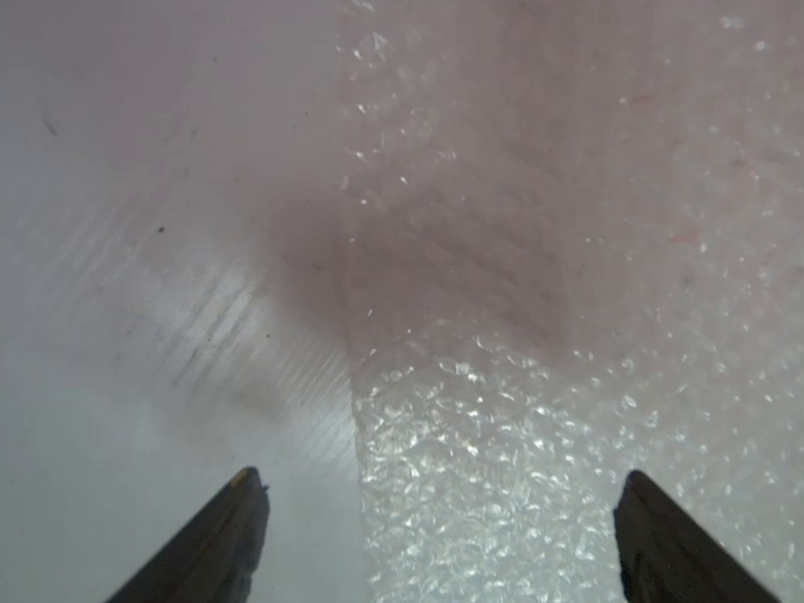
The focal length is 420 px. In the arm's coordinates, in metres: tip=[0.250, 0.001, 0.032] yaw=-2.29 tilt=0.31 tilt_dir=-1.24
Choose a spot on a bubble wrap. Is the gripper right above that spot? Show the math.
Bubble wrap: pixel (690, 111)
Spot straight below the gripper: (419, 431)
Offset right in the image: about 0.070 m
Offset up in the image: about 0.080 m
Image right, in the arm's axes = (cos(yaw), sin(yaw)) = (cos(-2.29), sin(-2.29)) = (-0.659, -0.752)
Image up, in the arm's axes = (-sin(yaw), cos(yaw)) = (0.752, -0.659)
Move = offset right * image right + offset up * image up = 0.070 * (-0.659, -0.752) + 0.080 * (0.752, -0.659) = (0.014, -0.105) m
Goal = tip + move = (0.250, 0.001) + (0.014, -0.105) = (0.264, -0.104) m
Length of the move = sqrt(0.014^2 + (-0.105)^2) = 0.106 m
Lined up (within 0.02 m)? 0.106 >= 0.02, so no
